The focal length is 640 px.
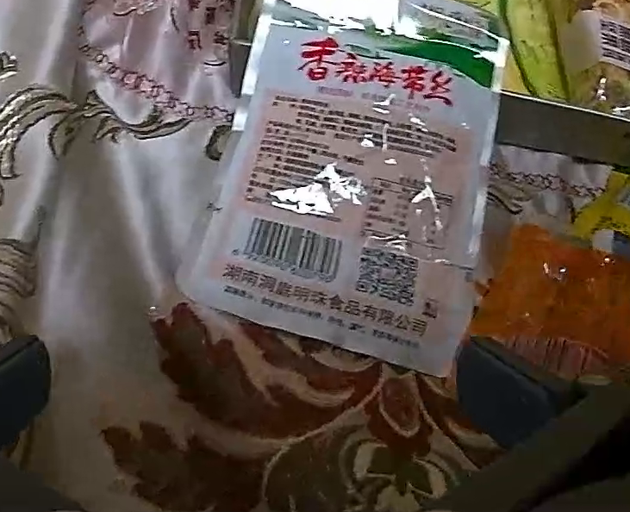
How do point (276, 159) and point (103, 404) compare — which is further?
point (276, 159)

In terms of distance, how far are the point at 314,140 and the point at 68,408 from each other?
12.4 centimetres

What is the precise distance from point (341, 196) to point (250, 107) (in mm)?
48

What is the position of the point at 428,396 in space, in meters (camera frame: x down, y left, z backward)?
(0.044, -0.036, -0.194)

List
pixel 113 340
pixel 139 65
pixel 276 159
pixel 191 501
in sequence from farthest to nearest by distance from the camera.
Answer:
pixel 139 65, pixel 276 159, pixel 113 340, pixel 191 501

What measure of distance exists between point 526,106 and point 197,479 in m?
0.18

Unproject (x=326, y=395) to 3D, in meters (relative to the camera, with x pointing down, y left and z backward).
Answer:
(0.040, -0.004, -0.181)

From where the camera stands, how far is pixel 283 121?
8.97 inches

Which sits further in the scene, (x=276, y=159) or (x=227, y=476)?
(x=276, y=159)

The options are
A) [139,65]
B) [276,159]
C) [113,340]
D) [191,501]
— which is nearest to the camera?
[191,501]

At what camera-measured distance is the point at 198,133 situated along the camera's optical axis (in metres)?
0.25

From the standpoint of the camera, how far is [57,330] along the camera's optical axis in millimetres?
174

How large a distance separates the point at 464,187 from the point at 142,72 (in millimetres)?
141

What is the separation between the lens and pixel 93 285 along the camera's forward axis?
0.604 ft

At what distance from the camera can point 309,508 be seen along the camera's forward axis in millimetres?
157

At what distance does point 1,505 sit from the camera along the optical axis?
6.1 centimetres

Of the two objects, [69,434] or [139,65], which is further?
[139,65]

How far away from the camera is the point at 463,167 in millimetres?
226

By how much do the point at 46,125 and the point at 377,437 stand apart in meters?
0.14

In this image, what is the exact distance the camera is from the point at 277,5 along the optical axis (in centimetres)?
23.3

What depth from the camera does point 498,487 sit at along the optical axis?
0.233 ft

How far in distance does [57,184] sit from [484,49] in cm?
16.6

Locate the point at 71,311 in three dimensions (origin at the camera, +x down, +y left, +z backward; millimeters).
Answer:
(17, 71, -178)
